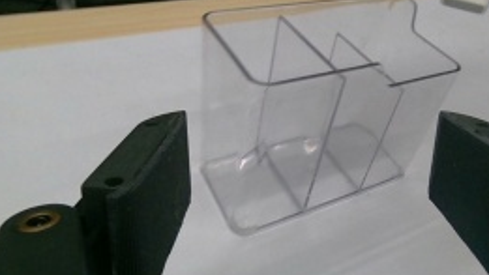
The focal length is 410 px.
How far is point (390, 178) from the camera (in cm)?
26.8
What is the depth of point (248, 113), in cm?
16.3
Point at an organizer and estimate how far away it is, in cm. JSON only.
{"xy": [326, 81], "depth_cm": 17.0}
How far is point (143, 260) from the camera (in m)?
0.075
